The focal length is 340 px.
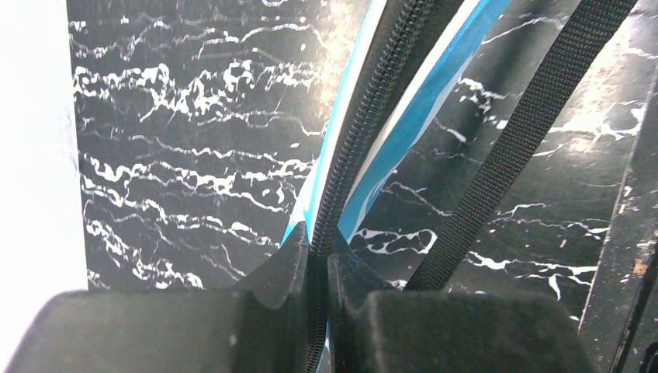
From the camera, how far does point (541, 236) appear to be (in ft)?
0.94

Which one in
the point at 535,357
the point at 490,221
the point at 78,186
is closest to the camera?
the point at 535,357

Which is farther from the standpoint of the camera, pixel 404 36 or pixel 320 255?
pixel 320 255

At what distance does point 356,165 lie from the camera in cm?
9.6

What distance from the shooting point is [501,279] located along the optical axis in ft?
1.00

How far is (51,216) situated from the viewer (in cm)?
54.2

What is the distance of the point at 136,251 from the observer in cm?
52.9

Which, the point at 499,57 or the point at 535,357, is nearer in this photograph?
the point at 535,357

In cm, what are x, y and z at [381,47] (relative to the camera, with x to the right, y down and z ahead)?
(1.5, -3.5, 8.3)

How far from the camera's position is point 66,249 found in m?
0.57

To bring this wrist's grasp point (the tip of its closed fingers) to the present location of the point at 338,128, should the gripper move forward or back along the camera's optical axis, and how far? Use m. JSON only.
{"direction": "back", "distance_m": 0.055}

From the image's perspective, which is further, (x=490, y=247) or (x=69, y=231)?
(x=69, y=231)

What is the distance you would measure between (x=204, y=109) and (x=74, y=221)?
35.4 centimetres

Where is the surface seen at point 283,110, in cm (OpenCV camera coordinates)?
(-4.3, -8.8, 37.2)

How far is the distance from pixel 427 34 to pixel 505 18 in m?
0.24

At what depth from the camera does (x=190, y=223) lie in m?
0.47

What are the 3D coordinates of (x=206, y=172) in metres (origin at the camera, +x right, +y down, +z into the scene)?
(-0.150, -0.022, 0.436)

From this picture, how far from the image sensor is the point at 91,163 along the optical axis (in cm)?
54.0

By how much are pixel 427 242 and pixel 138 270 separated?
0.46 metres

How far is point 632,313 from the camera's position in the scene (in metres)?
0.27

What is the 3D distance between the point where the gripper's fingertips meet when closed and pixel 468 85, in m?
0.22

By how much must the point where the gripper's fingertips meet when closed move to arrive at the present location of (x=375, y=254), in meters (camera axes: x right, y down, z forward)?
(0.057, 0.050, 0.205)

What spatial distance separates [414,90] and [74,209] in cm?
65.8

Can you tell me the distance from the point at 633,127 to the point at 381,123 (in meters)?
0.27

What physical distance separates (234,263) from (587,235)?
0.38 m

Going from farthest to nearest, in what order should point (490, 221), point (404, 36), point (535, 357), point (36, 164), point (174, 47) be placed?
1. point (36, 164)
2. point (174, 47)
3. point (490, 221)
4. point (404, 36)
5. point (535, 357)

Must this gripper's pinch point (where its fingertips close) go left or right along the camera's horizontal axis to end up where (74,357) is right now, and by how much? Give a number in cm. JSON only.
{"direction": "left", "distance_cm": 2.0}
